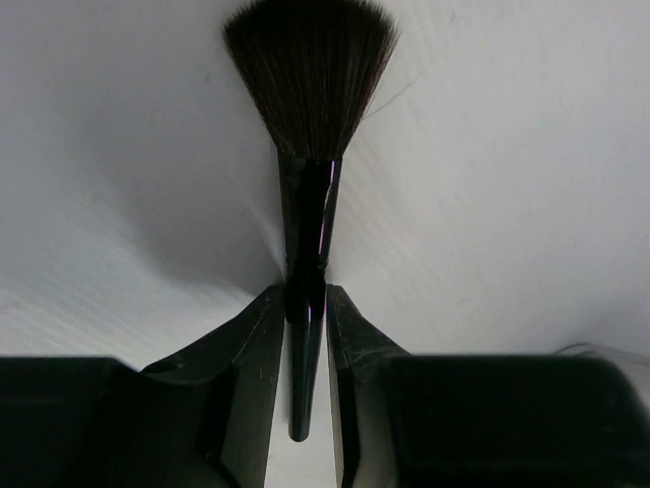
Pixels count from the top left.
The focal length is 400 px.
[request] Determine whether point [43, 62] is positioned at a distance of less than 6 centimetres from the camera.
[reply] no
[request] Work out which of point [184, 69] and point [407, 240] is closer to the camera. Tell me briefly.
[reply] point [184, 69]
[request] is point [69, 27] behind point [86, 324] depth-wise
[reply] no
